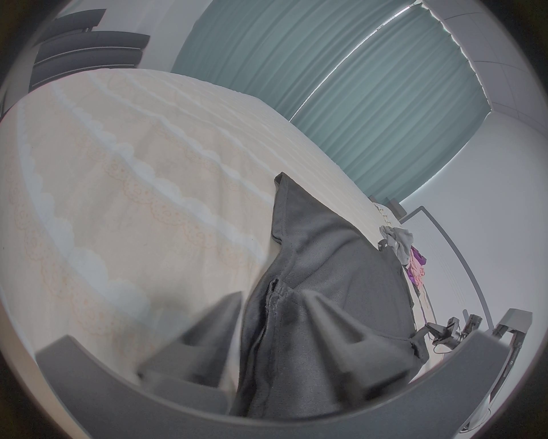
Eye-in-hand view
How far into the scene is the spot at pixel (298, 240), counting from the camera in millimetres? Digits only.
156

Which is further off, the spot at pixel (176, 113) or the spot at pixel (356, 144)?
spot at pixel (356, 144)

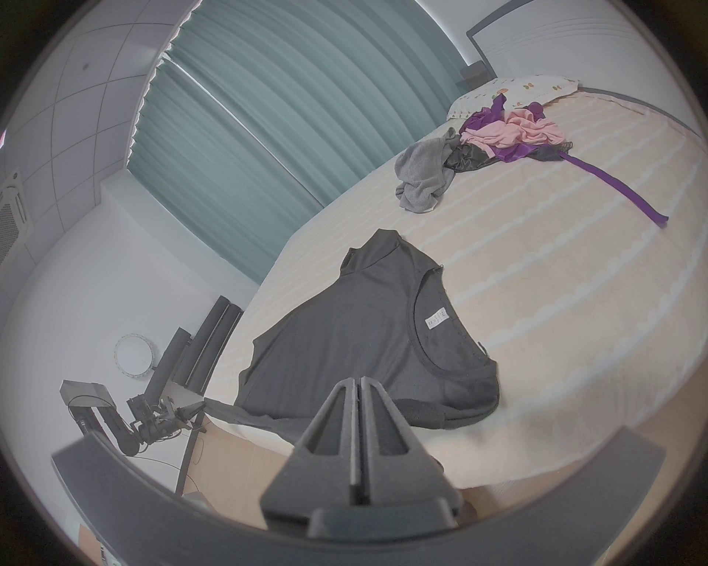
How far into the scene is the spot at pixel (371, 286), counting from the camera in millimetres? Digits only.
379

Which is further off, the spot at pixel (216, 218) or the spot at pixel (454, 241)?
spot at pixel (216, 218)

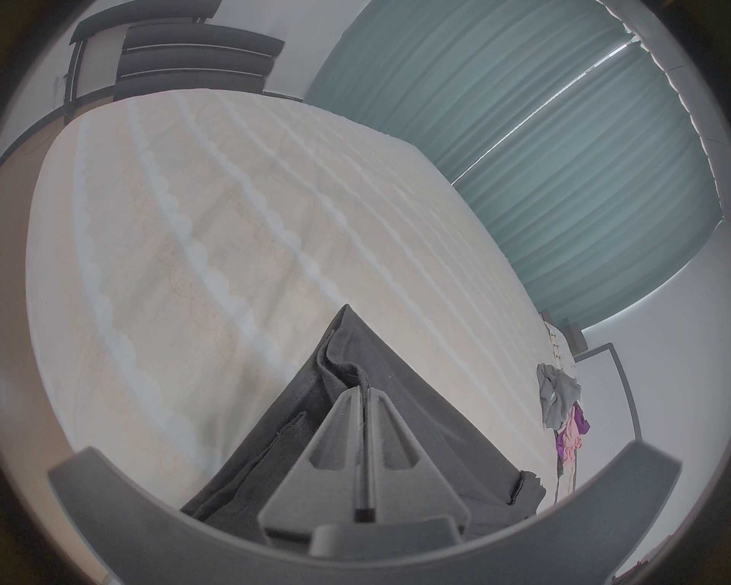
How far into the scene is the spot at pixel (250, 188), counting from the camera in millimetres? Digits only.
171

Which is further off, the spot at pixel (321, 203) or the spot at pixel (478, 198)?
spot at pixel (478, 198)

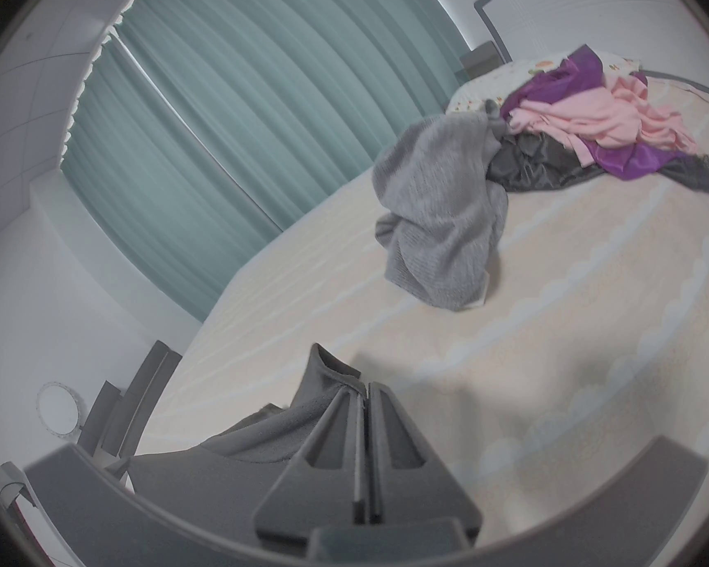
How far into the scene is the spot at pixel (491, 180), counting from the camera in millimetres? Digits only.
219

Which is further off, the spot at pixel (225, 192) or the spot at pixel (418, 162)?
spot at pixel (225, 192)

